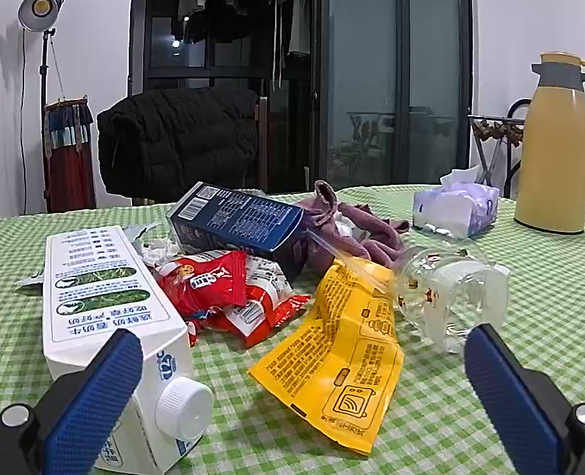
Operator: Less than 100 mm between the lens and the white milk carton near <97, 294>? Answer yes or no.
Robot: no
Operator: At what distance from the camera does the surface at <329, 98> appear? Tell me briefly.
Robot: The surface at <329, 98> lies at roughly 88.3 in from the camera.
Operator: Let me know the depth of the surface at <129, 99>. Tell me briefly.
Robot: The distance from the camera to the surface at <129, 99> is 42.6 in.
